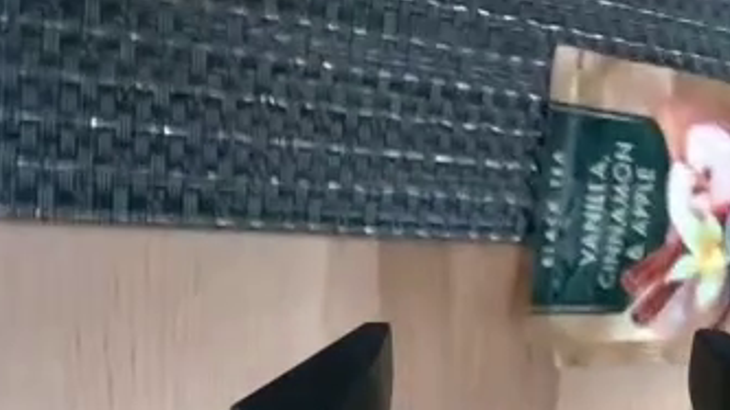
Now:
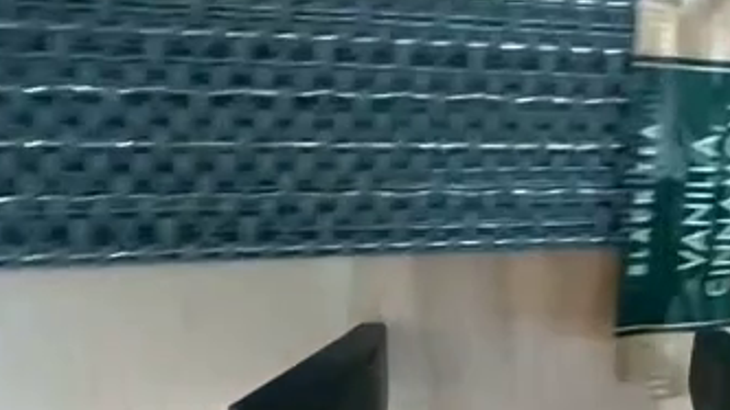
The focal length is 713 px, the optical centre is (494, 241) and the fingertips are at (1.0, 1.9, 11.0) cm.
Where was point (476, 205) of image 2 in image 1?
[429, 204]
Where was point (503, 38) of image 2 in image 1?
[456, 79]
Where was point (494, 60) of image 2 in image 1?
[449, 94]
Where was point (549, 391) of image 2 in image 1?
[475, 357]
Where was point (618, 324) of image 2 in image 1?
[532, 304]
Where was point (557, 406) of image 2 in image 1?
[481, 370]
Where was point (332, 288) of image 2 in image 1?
[313, 261]
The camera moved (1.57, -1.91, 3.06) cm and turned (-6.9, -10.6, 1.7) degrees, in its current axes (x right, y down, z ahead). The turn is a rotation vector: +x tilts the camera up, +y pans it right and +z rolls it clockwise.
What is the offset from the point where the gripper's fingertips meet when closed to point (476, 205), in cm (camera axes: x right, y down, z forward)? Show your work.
Same point in image 1: (429, 204)
Lens distortion: small
Without the rotation = (429, 204) rotated by (6.9, 10.6, -1.7) degrees = (559, 117)
Parallax in y = 117 - 205 = -88 px
Pixels from centre = 117 - 241 = -124 px
Depth = (focal length * move down - pixels from centre * move ahead) / parallax = (713 * (-1.91) - (-124) * 3.06) / (-88) = (-1361.83 - (-379.44)) / (-88) = -982.39 / (-88) = 11.2 cm
Right of the camera = (x - centre x) * depth / focal length = (476 - 494) * 11.2 / 713 = -0.3 cm
Down from the camera = (y - centre y) * depth / focal length = (205 - 241) * 11.2 / 713 = -0.6 cm
Offset = (right, down, depth) - fingertips = (-0.3, -0.6, 11.2) - (1.0, 1.9, 11.0) = (-1.3, -2.5, 0.2) cm
Between the fingers? no
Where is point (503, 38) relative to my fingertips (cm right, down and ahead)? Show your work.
Same point in image 1: (456, 79)
Lens distortion: small
Without the rotation = (456, 79) rotated by (6.9, 10.6, -1.7) degrees = (583, -17)
Parallax in x = 583 - 503 = 80 px
Pixels from centre = 583 - 494 = 89 px
Depth = (focal length * move right - pixels from centre * move ahead) / parallax = (713 * 1.57 - 89 * 3.06) / 80 = (1119.41 - 272.34) / 80 = 847.07 / 80 = 10.6 cm
Right of the camera = (x - centre x) * depth / focal length = (503 - 494) * 10.6 / 713 = 0.1 cm
Down from the camera = (y - centre y) * depth / focal length = (38 - 241) * 10.6 / 713 = -3.0 cm
Offset = (right, down, depth) - fingertips = (0.1, -3.0, 10.6) - (1.0, 1.9, 11.0) = (-0.9, -4.9, -0.4) cm
Between the fingers? no
